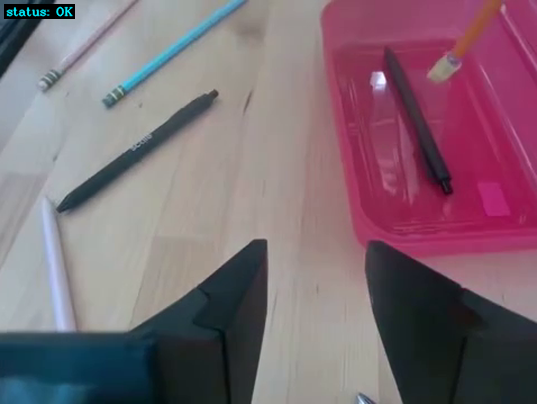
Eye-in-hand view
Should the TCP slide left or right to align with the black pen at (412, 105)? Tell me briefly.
From what I can see, right.
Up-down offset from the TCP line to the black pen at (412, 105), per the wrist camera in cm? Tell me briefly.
That's 2.7 centimetres up, gripper frame.
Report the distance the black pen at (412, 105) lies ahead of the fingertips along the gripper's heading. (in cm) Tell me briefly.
That'd be 18.5 centimetres.
